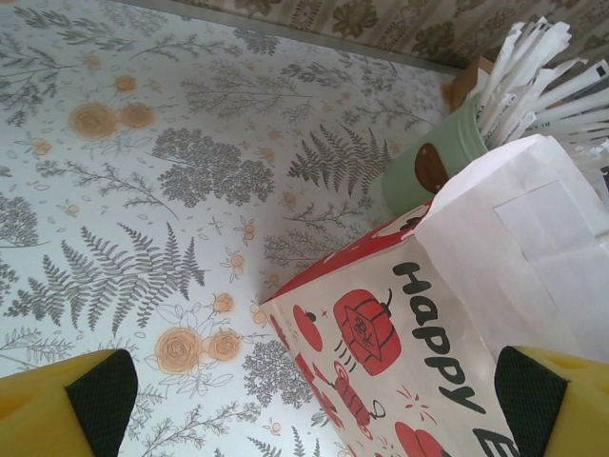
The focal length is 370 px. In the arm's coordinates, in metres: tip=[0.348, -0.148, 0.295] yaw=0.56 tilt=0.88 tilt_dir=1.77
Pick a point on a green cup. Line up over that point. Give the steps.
Green cup: at (417, 173)
Spot straight below the gripper: (192, 367)
Gap right in the picture: about 0.215 m
Gap up in the picture: about 0.200 m
Picture right, in the arm's axes = (cos(yaw), sin(yaw)) = (cos(0.56), sin(0.56)) = (0.847, 0.531)
Picture up, in the arm's axes = (-sin(yaw), cos(yaw)) = (-0.531, 0.847)
Move = gap right * picture right + gap up * picture up = 0.215 * (0.847, 0.531) + 0.200 * (-0.531, 0.847) = (0.076, 0.284) m
Target = tip + move = (0.348, -0.148) + (0.076, 0.284) = (0.424, 0.136) m
Distance to move = sqrt(0.076^2 + 0.284^2) = 0.294 m
Lined up to begin with (within 0.02 m)? 0.294 >= 0.02, so no
